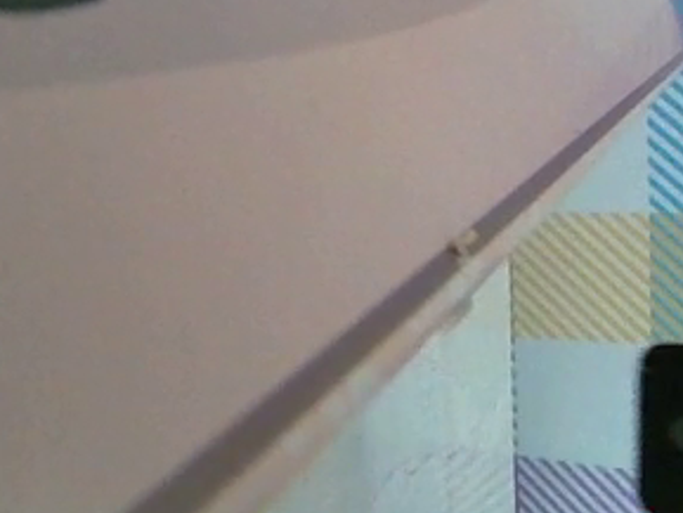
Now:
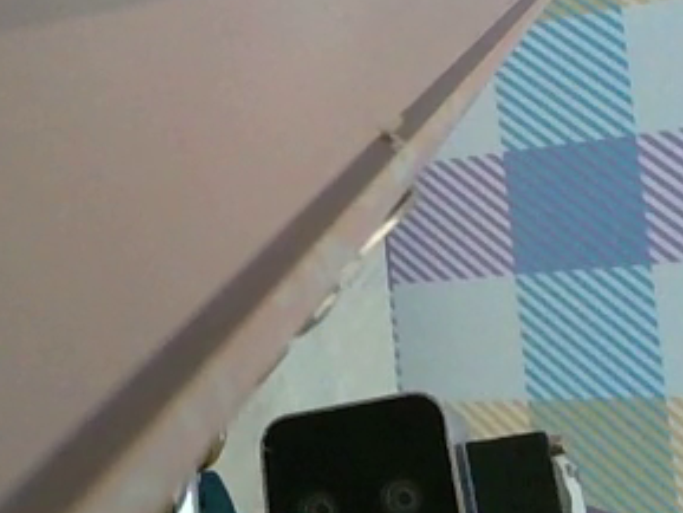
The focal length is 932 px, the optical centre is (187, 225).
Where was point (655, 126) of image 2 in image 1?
out of view
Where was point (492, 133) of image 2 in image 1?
out of view
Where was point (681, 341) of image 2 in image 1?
out of view
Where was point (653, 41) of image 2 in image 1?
out of view
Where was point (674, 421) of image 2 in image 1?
out of view
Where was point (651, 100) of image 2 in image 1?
out of view
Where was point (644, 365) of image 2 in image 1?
out of view
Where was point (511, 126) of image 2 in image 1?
out of view
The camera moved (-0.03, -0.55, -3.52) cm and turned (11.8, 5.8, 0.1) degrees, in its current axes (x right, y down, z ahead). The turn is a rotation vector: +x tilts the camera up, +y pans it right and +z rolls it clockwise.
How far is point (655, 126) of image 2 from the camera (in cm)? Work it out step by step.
Match in image 1: out of view, so can't triangulate
Estimated depth ≈ 62.0 cm
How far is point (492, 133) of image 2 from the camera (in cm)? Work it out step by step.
Match in image 1: out of view, so can't triangulate
Estimated depth ≈ 66.9 cm
